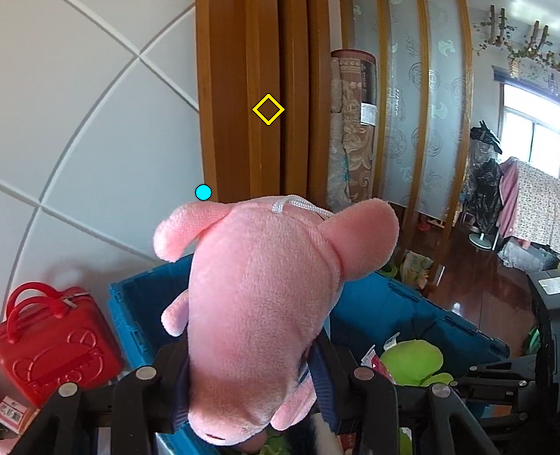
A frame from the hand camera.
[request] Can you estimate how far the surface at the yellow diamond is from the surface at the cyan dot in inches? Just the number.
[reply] 12.2
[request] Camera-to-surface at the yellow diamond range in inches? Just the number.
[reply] 26.5
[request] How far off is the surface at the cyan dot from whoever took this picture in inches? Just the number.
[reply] 30.8
